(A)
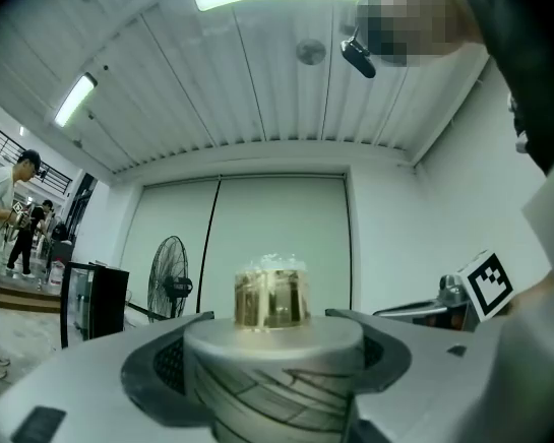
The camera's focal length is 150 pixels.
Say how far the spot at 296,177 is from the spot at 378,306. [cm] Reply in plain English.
Straight-line distance, the spot at 296,177 to the spot at 378,306: 184 cm.
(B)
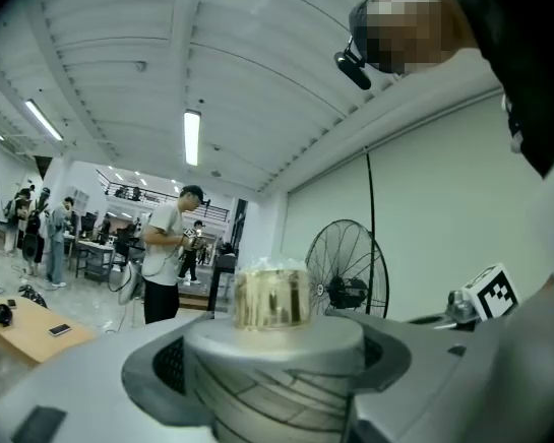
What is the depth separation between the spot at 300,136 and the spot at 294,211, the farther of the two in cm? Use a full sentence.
The difference in camera distance, the spot at 294,211 minus the spot at 300,136, is 77 cm.
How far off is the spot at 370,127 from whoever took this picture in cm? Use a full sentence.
The spot at 370,127 sits 141 cm from the camera.
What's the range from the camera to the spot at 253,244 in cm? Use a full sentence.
The spot at 253,244 has a depth from the camera of 401 cm.
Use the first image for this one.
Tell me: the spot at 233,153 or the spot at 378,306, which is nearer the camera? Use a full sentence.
Between the spot at 233,153 and the spot at 378,306, the one closer to the camera is the spot at 378,306.
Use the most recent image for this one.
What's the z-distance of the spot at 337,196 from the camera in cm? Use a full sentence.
The depth at the spot at 337,196 is 203 cm.
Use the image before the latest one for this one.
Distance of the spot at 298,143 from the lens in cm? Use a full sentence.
The camera's distance to the spot at 298,143 comes out to 196 cm.
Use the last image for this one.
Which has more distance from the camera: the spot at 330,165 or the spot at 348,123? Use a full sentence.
Checking the spot at 348,123 against the spot at 330,165, the farther from the camera turns out to be the spot at 330,165.
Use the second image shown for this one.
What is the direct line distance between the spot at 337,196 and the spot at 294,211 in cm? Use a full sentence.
The spot at 337,196 and the spot at 294,211 are 104 cm apart.
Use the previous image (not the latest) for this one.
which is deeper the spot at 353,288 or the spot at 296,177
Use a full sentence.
Between the spot at 353,288 and the spot at 296,177, the greater distance from the camera belongs to the spot at 296,177.
